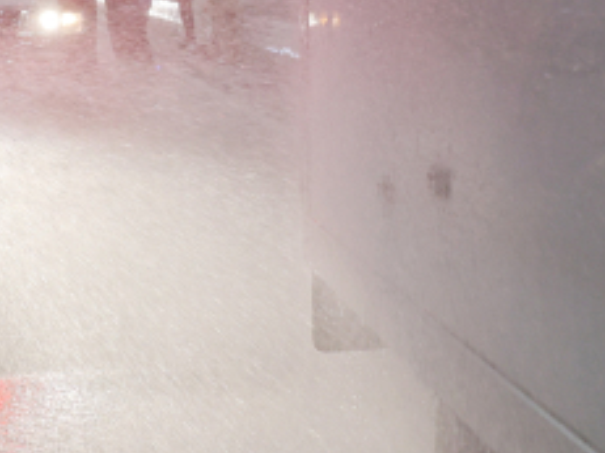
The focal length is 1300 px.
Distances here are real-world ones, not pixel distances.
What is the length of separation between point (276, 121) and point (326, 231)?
9725 mm

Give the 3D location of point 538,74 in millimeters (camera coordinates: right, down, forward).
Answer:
(304, -198, 1738)

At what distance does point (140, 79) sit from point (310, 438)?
14338 mm

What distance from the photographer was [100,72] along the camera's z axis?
19142mm

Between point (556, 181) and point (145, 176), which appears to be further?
point (145, 176)

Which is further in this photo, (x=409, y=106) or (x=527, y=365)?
(x=409, y=106)

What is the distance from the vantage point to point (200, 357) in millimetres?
4888

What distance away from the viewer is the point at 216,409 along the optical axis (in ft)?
14.0

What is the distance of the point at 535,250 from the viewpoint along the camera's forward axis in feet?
5.82

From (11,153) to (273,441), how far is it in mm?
7762

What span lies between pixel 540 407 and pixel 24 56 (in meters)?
12.5

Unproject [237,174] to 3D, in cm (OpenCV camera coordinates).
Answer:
(-47, -38, 933)

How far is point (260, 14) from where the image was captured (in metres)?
25.4

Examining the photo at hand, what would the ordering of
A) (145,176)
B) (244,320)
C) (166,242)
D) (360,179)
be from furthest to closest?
(145,176)
(166,242)
(244,320)
(360,179)

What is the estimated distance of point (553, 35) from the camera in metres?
1.68

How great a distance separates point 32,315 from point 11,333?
28cm

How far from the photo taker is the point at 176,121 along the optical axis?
41.5 feet

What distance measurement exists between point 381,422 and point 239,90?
11902mm

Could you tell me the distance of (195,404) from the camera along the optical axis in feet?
14.2

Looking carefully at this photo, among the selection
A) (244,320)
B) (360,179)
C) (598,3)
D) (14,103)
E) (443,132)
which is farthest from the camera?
(14,103)

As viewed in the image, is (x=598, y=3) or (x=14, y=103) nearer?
(x=598, y=3)

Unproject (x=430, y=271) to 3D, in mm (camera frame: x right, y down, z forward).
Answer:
(209, 73, 2201)

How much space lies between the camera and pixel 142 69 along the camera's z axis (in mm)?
19091
